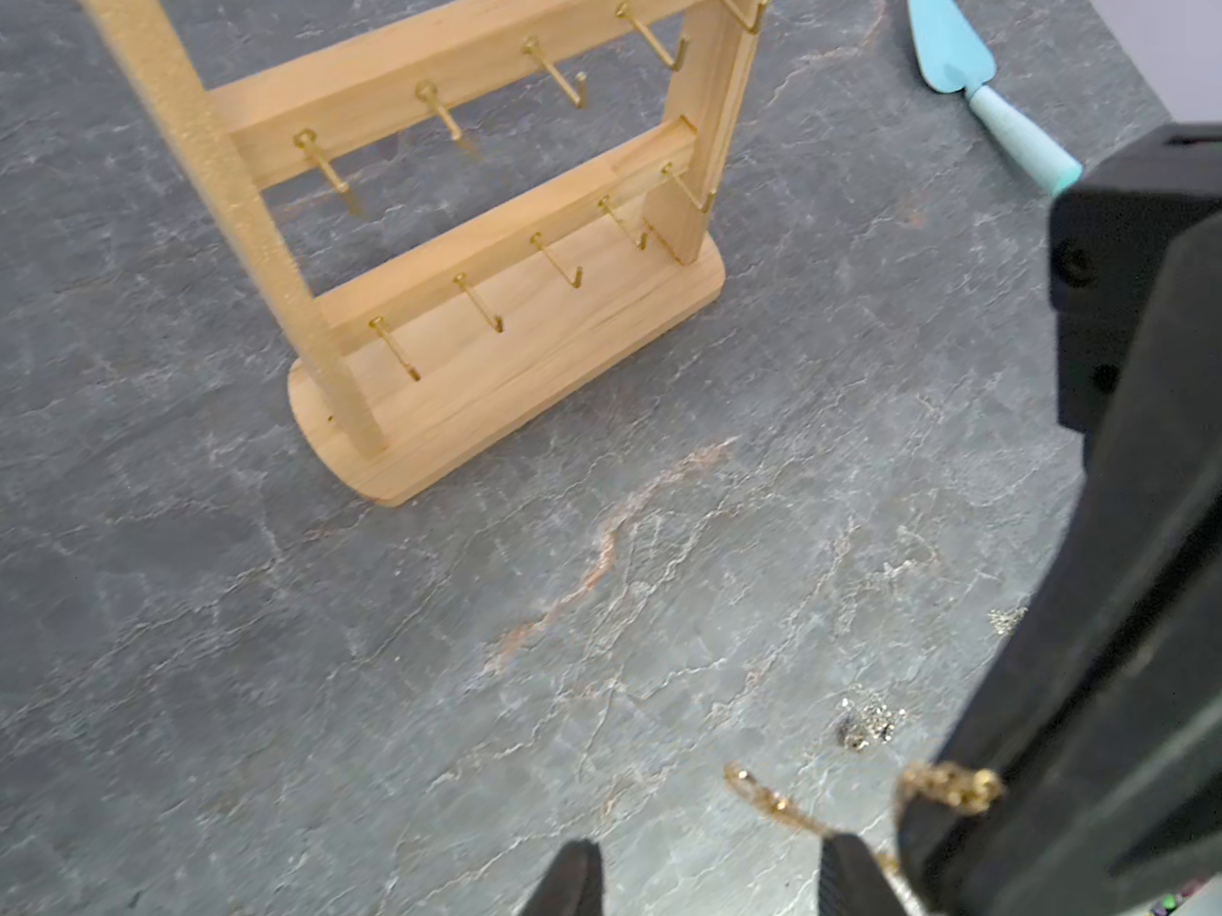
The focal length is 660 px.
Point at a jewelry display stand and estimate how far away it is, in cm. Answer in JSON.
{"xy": [447, 344], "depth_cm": 35.8}
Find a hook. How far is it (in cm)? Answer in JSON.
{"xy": [623, 9], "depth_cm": 23.7}
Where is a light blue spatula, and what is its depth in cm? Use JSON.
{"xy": [956, 58], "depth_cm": 52.6}
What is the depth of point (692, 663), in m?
0.344
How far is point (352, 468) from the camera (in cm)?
33.0
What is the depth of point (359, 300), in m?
0.269
